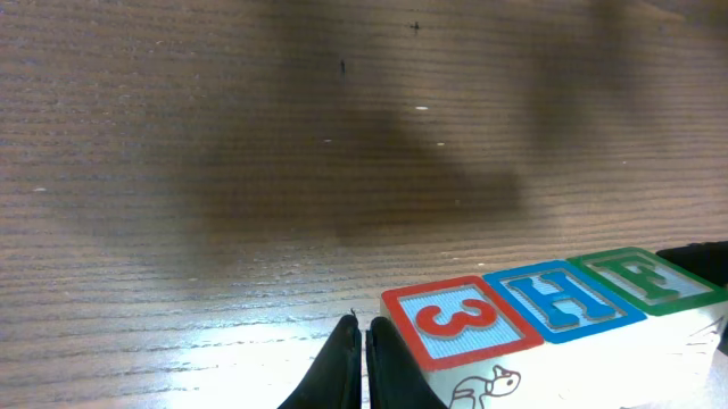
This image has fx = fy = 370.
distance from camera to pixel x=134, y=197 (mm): 133
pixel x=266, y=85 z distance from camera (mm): 144
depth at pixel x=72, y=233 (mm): 128
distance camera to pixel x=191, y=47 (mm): 137
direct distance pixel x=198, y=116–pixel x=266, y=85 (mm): 28
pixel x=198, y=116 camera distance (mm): 138
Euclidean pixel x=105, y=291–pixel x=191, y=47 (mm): 94
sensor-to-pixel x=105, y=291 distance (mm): 131
